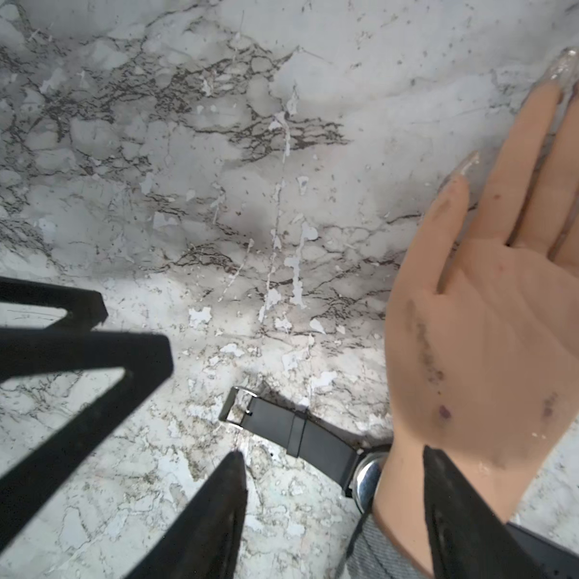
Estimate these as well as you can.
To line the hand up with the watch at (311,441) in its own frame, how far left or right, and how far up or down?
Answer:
The gripper should go 0.009m left and 0.063m down.
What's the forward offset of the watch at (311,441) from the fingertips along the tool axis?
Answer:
0.062m along the approach axis.
